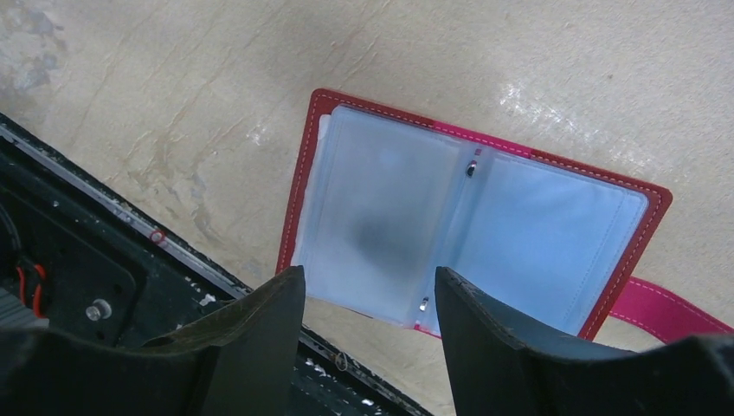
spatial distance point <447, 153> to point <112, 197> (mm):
195
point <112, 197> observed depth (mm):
219
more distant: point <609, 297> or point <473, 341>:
point <609, 297>
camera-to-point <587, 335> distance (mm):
172
